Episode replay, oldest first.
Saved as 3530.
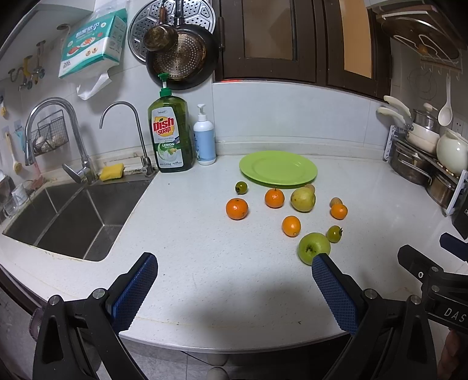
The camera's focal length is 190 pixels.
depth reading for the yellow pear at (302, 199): 34.6 cm.
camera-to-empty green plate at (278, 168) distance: 52.9 cm.
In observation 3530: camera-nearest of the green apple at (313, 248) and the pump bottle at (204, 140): The green apple.
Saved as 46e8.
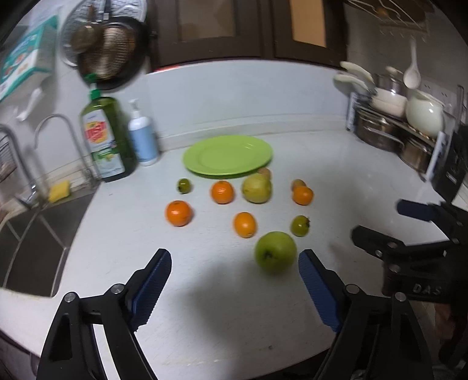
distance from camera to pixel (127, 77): 38.6 cm.
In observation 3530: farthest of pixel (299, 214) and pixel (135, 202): Pixel (135, 202).
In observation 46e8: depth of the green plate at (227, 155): 47.1 cm.
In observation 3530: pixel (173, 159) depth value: 52.2 cm.
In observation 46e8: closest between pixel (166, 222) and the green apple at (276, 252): The green apple at (276, 252).
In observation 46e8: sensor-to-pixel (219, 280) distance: 21.0 cm.
